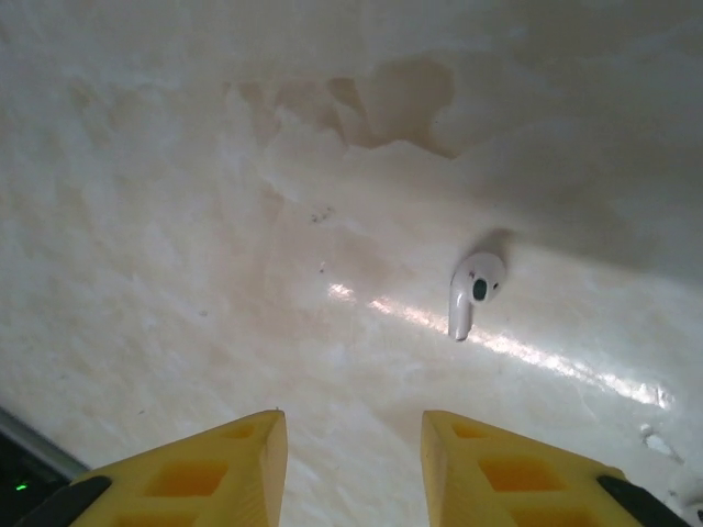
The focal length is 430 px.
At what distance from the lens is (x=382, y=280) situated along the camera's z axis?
0.151 metres

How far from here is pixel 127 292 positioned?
22.3 centimetres

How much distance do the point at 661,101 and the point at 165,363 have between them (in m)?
0.232

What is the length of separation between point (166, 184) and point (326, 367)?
10.3cm

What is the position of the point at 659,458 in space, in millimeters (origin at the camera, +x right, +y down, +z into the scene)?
(92, 57, 128)

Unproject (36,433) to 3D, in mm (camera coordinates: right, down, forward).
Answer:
(-252, 132, 342)

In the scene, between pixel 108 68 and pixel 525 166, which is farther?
pixel 108 68

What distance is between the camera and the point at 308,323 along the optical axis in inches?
6.83

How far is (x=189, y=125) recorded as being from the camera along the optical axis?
16.8 centimetres

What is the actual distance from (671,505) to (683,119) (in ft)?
0.374

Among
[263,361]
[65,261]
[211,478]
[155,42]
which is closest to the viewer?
[211,478]

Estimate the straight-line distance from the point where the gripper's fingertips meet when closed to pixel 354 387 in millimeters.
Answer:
81

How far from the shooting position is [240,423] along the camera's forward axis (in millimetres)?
84

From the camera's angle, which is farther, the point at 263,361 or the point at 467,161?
the point at 263,361

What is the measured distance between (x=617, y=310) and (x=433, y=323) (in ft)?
0.180

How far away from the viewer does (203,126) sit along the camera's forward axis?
0.542 ft

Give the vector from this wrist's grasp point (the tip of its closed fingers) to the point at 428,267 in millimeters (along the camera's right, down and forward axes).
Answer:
(25, -36, 49)

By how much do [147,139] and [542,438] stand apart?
19.0 centimetres

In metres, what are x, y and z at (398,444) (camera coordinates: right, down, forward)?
(0.019, 0.071, 0.173)

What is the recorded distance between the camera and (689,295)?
111 mm

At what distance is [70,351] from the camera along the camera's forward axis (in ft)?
0.891

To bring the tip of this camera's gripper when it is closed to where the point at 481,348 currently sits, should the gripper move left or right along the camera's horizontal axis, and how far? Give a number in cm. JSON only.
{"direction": "right", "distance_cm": 4.2}

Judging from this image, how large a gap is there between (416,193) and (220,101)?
0.082 meters

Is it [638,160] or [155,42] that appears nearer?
[638,160]

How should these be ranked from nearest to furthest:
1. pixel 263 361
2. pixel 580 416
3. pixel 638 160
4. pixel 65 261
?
pixel 638 160 < pixel 580 416 < pixel 263 361 < pixel 65 261

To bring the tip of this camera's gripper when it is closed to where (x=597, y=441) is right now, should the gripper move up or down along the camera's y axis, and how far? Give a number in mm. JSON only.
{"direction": "down", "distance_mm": 20}

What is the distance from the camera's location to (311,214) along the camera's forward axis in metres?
0.156
